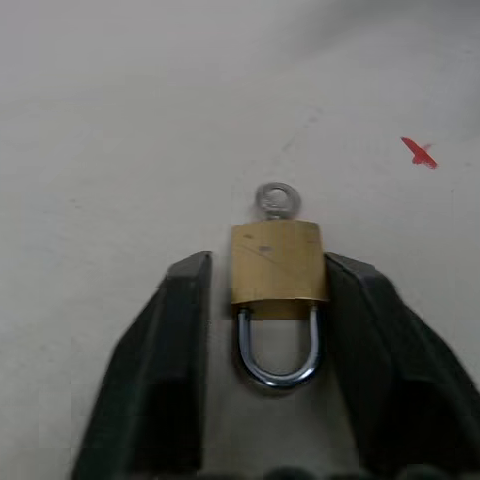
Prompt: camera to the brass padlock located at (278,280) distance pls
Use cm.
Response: about 9.6 cm

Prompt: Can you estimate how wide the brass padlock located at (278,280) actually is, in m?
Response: about 0.024 m

